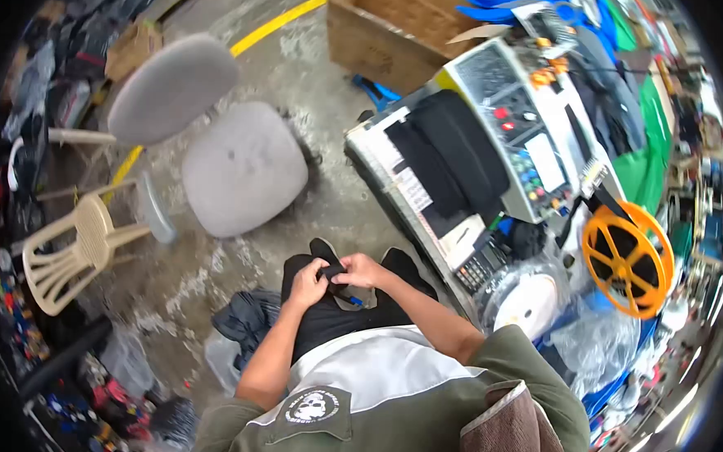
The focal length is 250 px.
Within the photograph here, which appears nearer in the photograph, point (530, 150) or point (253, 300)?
point (253, 300)

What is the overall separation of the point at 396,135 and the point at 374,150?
0.064 metres

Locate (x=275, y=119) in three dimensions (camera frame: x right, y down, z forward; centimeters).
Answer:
(-28.5, -35.3, 75.1)

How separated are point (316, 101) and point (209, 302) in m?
1.332

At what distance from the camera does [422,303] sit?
0.511 m

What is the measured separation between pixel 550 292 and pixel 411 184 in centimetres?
52.6

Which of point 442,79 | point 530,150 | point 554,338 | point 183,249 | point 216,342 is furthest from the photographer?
point 183,249

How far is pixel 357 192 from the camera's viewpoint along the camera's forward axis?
49.77 inches

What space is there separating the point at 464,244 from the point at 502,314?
222 millimetres

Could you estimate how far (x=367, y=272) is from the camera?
0.595 meters

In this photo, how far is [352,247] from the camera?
4.348ft

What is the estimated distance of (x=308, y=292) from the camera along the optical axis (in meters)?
0.587

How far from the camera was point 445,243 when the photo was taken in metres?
0.605

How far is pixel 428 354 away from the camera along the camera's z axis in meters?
0.334

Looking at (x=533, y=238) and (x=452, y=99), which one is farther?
(x=533, y=238)

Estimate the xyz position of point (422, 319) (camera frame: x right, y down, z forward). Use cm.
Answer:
(13.2, 20.1, 50.5)

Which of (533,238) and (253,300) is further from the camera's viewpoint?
(253,300)

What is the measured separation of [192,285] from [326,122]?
1277 mm

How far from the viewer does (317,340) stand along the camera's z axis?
0.564m

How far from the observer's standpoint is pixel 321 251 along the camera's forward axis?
128.1cm

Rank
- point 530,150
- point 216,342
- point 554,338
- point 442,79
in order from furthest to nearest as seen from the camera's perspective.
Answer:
point 530,150 > point 216,342 > point 554,338 > point 442,79

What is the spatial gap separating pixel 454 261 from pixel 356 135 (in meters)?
0.390

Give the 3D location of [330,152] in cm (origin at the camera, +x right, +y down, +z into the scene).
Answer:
(-15.7, -37.0, 122.4)
